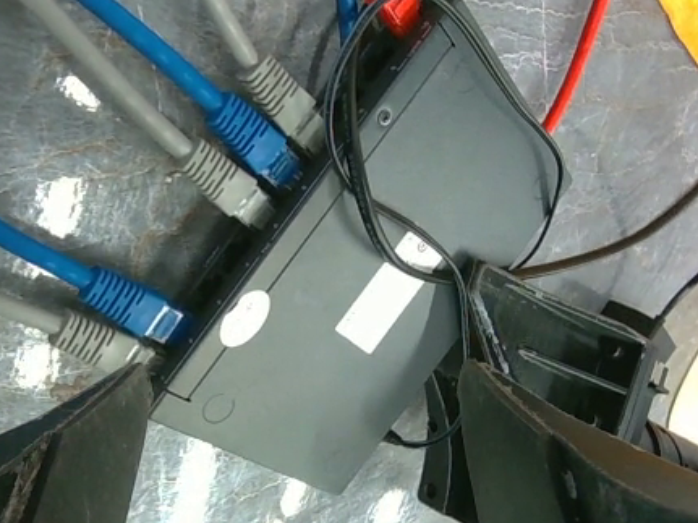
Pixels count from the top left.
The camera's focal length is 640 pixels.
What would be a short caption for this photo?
Network box with cables plugged in
Guess how far the switch at (349,246) is from the lens. Roughly is fine. Reply in plain English.
The switch at (349,246) sits 21 cm from the camera.
From where the camera is, is the spot at (157,518) the more distant one compared to the spot at (146,60)? Yes or no?
Yes
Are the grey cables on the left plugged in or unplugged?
Plugged in
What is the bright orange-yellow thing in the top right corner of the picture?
It is part of an orange-yellow item, mostly cut off by the picture's edge.
